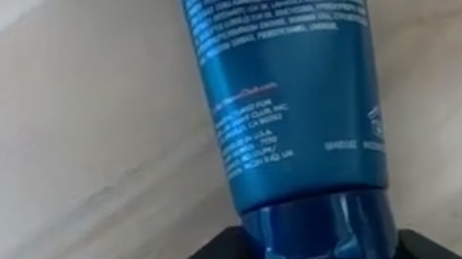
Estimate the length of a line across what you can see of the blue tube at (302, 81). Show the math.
Real span ≈ 3.4 cm
Opposite edges: (206, 97), (375, 69)
Span in the image = √((375 - 206)² + (97 - 69)²) = 171 px
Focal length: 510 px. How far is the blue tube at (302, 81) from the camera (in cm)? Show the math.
Depth = focal length × real span / span in the image = 510 × 3.4 / 171 = 10.1 cm
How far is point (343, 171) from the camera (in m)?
0.096
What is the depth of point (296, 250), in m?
0.095
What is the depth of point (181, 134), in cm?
12.1
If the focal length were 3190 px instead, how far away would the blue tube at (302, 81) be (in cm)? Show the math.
Depth = focal length × real span / span in the image = 3190 × 3.4 / 171 = 63.4 cm
